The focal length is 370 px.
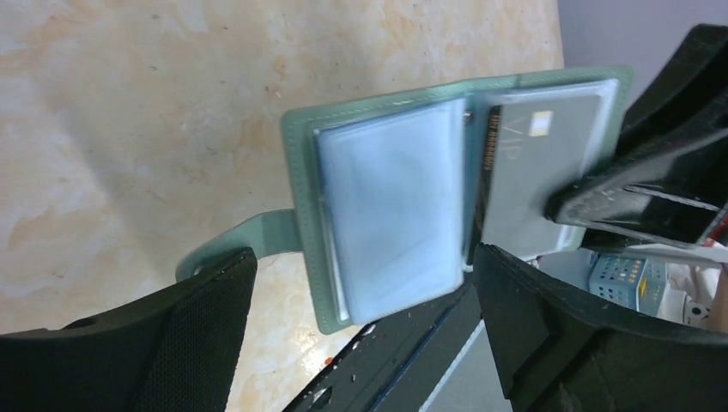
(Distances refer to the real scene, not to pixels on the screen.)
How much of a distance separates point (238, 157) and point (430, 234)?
128 mm

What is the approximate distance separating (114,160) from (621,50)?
2.279 ft

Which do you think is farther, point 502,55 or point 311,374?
point 502,55

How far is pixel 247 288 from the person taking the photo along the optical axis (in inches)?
5.33

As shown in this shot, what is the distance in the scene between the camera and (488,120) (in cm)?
15.5

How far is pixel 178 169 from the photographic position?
20.0cm

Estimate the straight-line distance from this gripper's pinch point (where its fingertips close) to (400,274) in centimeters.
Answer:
2.6

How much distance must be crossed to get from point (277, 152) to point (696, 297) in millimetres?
1435

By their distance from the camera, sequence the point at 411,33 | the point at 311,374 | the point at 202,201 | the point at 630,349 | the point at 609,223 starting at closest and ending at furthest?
the point at 630,349 → the point at 609,223 → the point at 202,201 → the point at 311,374 → the point at 411,33

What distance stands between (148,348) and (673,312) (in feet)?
5.04

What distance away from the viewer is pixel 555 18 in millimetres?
554

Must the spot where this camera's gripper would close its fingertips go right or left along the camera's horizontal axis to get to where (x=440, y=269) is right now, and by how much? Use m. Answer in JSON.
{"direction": "right", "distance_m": 0.034}

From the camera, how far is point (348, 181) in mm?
140

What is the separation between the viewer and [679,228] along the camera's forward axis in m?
0.19

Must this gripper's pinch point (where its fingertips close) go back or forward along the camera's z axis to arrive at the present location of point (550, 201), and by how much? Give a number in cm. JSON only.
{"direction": "forward", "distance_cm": 3.4}

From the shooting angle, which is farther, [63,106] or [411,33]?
[411,33]

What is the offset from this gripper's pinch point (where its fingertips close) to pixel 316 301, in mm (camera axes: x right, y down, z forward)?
(-23, 22, 12)

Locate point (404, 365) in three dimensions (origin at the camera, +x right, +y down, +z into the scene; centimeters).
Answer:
(3.2, 14.8, 34.4)

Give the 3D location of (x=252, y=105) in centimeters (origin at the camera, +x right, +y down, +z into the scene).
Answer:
(-7.2, -6.2, 22.7)

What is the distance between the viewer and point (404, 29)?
0.32 metres

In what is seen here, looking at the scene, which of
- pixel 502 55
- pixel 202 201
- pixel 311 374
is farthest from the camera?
pixel 502 55

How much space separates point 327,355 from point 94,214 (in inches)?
7.17

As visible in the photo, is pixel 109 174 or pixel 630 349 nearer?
pixel 630 349

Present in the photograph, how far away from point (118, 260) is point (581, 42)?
2.303ft

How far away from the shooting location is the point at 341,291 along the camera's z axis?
16.1cm

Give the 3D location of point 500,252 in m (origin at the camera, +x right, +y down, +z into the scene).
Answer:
(0.048, 0.017, 0.137)

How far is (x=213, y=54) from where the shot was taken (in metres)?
0.21
